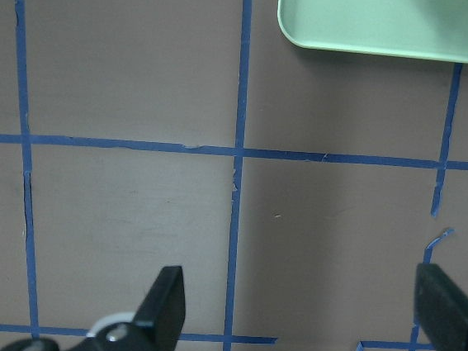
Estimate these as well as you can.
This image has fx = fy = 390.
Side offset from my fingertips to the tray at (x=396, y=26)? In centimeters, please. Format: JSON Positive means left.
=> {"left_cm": -11.7}
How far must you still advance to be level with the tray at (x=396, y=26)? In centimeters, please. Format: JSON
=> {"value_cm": 29.7}
